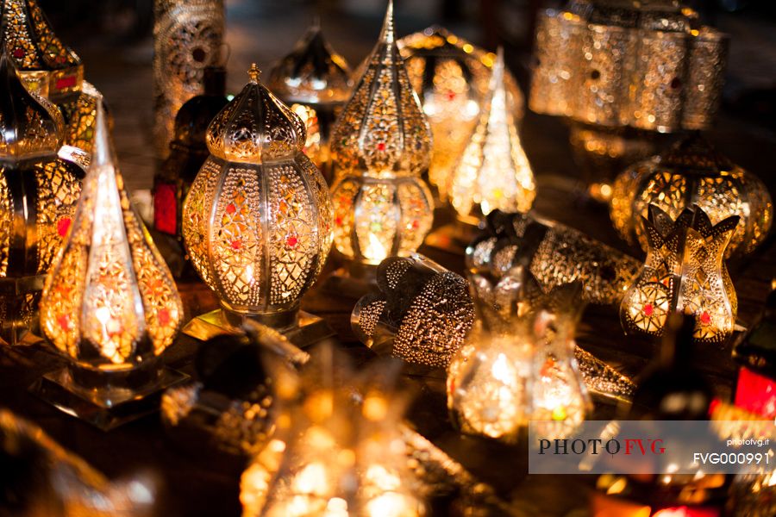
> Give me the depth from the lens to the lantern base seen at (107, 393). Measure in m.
1.55
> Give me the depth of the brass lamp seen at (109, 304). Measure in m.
1.49
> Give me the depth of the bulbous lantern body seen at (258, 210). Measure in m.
1.65
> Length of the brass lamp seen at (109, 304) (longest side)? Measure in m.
0.35
